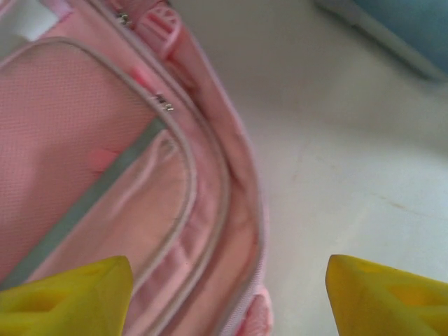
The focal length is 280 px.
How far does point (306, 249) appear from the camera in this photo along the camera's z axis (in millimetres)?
259

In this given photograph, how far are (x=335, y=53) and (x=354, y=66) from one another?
2.4cm

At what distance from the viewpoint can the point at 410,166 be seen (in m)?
0.28

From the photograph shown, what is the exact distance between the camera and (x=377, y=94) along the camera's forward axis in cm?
28.7

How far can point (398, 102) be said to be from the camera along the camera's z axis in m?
0.29

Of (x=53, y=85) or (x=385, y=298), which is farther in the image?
(x=53, y=85)

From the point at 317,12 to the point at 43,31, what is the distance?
26.1cm

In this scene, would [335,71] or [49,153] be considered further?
[335,71]

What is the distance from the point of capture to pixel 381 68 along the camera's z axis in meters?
0.29

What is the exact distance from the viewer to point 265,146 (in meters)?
0.27

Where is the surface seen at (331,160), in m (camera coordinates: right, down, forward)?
(0.106, -0.007, 0.273)

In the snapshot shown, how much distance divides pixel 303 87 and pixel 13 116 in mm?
244

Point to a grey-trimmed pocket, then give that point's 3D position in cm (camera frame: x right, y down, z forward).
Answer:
[84,175], at (-8.5, 0.5, 16.7)

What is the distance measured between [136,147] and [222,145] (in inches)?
2.31

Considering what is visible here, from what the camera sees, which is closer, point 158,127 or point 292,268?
point 158,127

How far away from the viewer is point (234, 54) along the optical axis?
28.0cm

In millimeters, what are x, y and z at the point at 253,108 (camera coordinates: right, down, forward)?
(29, -59, 274)

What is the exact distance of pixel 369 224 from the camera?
0.879 ft
